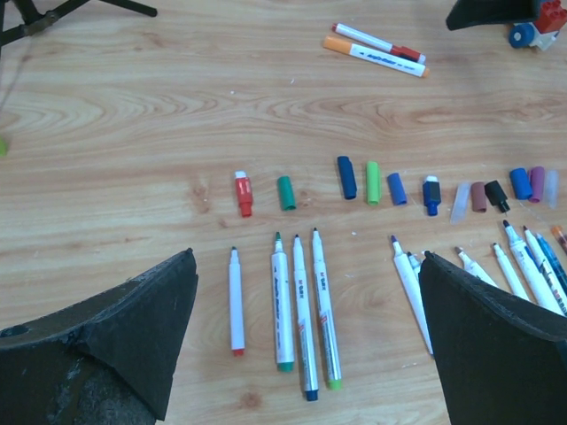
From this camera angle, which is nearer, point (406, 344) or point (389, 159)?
point (406, 344)

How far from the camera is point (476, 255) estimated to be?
0.352 m

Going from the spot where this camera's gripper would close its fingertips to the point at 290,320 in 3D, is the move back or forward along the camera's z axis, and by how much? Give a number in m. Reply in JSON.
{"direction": "forward", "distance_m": 0.152}

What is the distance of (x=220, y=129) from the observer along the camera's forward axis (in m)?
0.368

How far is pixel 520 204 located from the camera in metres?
0.381

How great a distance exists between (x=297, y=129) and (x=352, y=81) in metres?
0.092

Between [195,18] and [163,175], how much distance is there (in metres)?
0.190

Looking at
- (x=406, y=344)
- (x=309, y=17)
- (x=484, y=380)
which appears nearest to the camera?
(x=484, y=380)

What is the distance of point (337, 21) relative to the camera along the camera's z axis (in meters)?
0.444

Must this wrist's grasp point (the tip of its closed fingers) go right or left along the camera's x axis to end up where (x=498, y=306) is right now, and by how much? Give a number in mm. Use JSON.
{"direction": "right", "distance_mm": 42}

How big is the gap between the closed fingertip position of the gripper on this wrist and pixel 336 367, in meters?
0.177

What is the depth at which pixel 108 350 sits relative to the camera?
86mm

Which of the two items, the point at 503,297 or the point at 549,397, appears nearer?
the point at 549,397

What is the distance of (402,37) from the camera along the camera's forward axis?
44.9cm

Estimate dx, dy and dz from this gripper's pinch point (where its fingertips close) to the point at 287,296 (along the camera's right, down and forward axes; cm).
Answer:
(-0.6, 4.8, 15.8)

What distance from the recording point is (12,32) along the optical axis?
0.352 meters

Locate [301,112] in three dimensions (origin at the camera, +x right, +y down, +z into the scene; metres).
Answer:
(0.019, -0.102, 0.389)

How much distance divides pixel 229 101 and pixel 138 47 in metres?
0.107

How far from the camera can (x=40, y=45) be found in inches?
14.87

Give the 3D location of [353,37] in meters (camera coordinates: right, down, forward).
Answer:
(0.080, -0.199, 0.432)

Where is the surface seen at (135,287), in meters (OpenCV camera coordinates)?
(-0.040, 0.020, 0.107)

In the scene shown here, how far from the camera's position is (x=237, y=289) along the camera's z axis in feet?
1.007

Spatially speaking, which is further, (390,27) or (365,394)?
(390,27)

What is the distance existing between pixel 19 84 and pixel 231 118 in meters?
0.188

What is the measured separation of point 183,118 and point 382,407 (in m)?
0.305

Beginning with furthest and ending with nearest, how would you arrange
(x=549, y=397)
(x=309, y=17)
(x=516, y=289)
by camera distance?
(x=309, y=17)
(x=516, y=289)
(x=549, y=397)

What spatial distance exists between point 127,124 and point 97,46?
3.75 inches
